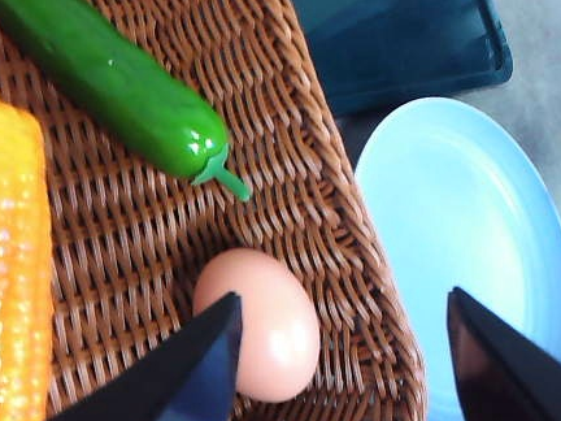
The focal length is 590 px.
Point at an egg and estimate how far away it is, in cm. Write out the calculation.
Location: (279, 325)
Edge pixels: (223, 252), (299, 391)
Size in the image = √((299 - 223)² + (391 - 252)²) = 158 px
Real size ≈ 6.0 cm
Depth = focal length × real size / size in the image = 590 × 6.0 / 158 = 22.4 cm
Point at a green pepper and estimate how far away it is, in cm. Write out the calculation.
Location: (156, 114)
Edge pixels: (40, 67), (98, 11)
Size in the image = √((98 - 40)² + (67 - 11)²) = 81 px
Real size ≈ 2.9 cm
Depth = focal length × real size / size in the image = 590 × 2.9 / 81 = 21.1 cm
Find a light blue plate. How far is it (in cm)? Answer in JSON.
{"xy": [464, 216], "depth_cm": 38.8}
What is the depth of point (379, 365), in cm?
24.3
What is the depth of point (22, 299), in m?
0.164
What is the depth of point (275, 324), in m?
0.219
